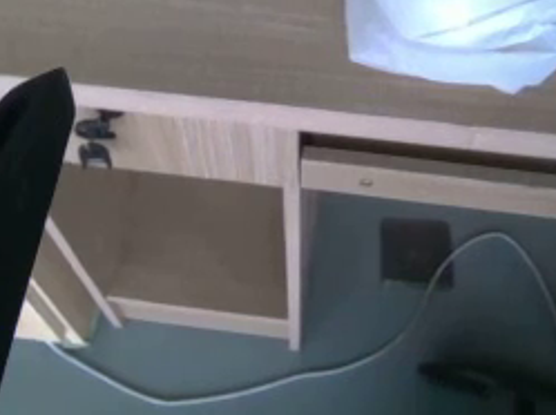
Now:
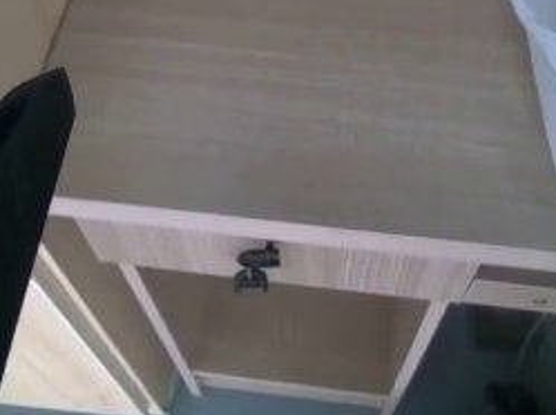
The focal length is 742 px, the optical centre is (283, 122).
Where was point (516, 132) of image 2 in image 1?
[325, 15]
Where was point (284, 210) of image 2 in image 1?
[110, 78]
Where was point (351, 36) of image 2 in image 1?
out of view
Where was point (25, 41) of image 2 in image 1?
out of view
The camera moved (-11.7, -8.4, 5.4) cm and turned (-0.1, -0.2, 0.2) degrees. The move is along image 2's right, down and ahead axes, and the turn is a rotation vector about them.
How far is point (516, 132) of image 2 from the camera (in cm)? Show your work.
Match in image 1: (325, 15)
Lens distortion: small
With the camera's turn undone = (325, 15) rotated by (0.1, 0.2, -0.2) degrees = (327, 14)
Shift in x = 327 − 516 = -189 px
Pixels from centre = 327 − 283 = 44 px
Depth = (focal length × move right − pixels from centre × move ahead) ÷ shift = (742 × (-11.7) − 44 × 5.4) ÷ (-189) = (-8681.4 − 237.6) ÷ (-189) = -8919 ÷ (-189) = 47.2 cm
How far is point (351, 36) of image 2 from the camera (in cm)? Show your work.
Match in image 1: out of view, so can't triangulate
Estimated depth ≈ 51.5 cm
